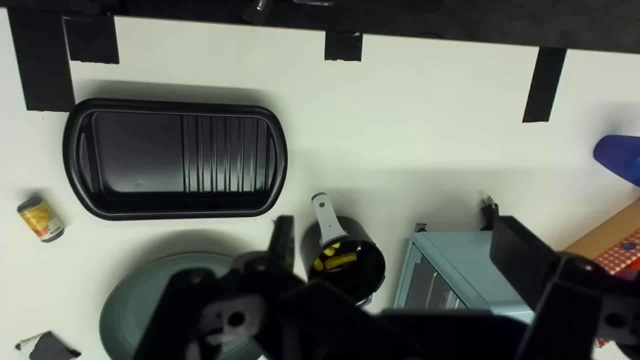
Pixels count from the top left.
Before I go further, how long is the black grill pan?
It comes to about 25.7 cm.

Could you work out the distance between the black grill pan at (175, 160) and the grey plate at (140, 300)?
About 23.1 cm, straight-line.

